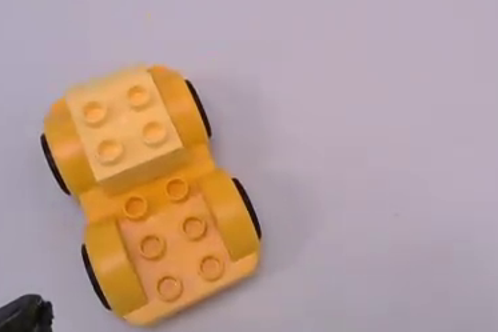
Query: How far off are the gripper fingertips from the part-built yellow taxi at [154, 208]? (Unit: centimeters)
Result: The fingertips are 11.2 cm from the part-built yellow taxi at [154, 208].
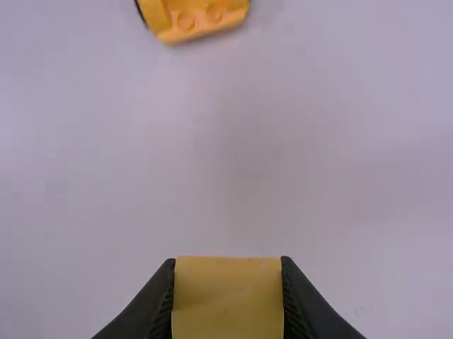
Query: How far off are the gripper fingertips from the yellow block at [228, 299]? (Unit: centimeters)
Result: The fingertips are 1.7 cm from the yellow block at [228, 299].
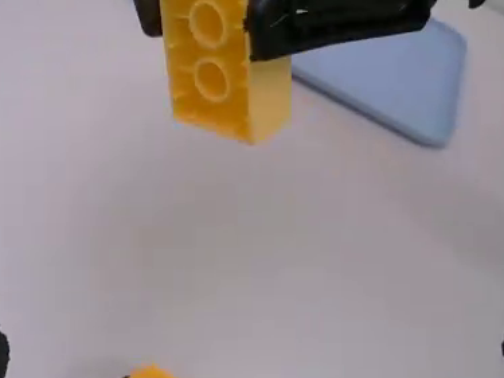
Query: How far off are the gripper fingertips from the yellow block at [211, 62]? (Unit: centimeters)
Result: The fingertips are 6.7 cm from the yellow block at [211, 62].
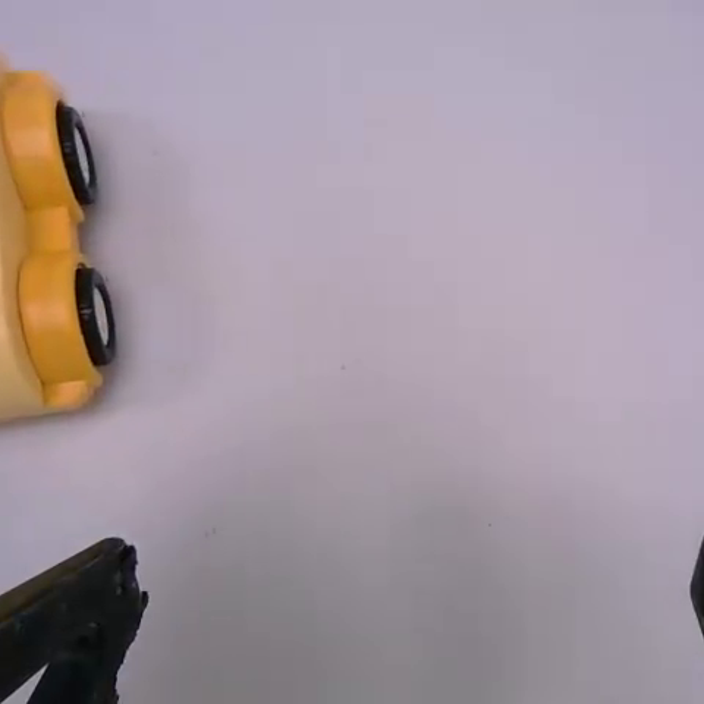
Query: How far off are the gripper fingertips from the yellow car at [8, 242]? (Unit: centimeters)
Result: The fingertips are 11.8 cm from the yellow car at [8, 242].
